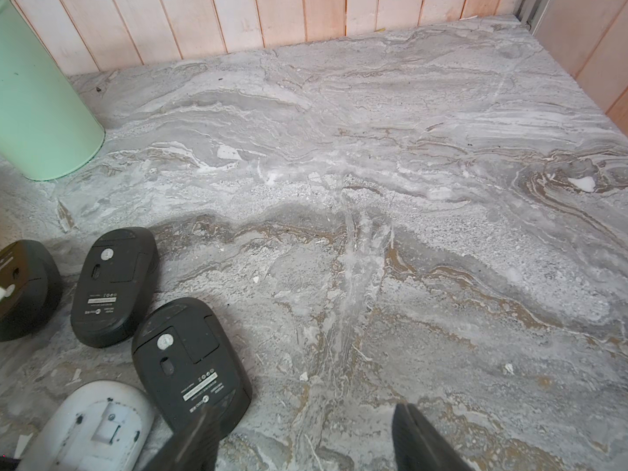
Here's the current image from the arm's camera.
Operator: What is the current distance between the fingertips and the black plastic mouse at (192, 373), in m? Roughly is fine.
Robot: About 0.13 metres.
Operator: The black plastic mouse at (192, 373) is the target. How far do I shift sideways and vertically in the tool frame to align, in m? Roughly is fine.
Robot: 0.08 metres to the left; 0.07 metres down.
